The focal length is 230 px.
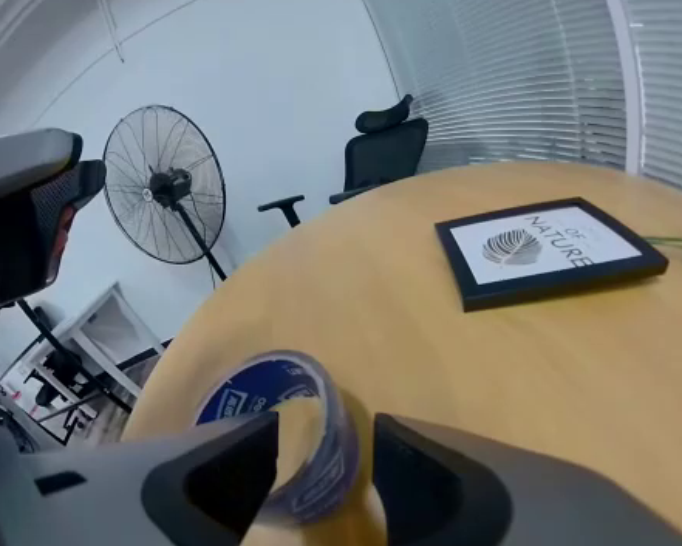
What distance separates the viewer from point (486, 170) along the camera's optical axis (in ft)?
1.595

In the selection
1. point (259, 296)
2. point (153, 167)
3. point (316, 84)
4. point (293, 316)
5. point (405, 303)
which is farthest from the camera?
point (316, 84)

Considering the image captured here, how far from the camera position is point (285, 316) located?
24.2 centimetres

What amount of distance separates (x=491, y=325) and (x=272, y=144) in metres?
1.415

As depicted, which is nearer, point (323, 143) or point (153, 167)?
point (153, 167)

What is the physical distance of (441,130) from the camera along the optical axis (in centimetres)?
95.8

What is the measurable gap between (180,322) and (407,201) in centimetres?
185.5

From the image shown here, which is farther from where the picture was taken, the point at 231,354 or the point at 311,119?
the point at 311,119

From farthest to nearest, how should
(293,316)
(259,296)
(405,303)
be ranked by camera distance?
(259,296), (293,316), (405,303)

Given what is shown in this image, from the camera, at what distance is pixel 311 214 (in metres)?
1.441

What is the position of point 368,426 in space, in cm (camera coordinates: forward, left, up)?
(11.8, -1.7, -8.8)

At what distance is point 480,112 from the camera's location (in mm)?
716

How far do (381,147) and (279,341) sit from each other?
112.2 cm

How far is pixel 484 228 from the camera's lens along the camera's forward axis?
0.244 m

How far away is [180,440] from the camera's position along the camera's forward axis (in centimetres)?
5.1

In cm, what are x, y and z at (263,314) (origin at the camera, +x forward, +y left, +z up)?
(25.7, 8.9, -4.7)

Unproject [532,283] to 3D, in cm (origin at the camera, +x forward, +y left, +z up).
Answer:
(15.2, -14.6, -0.4)

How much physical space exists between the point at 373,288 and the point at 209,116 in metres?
1.471

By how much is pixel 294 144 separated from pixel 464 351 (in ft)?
4.604

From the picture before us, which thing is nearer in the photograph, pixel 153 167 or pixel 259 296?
pixel 259 296

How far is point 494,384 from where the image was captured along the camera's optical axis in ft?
0.377

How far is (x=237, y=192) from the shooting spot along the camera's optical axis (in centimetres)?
131.2

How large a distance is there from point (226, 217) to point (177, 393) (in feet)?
4.545
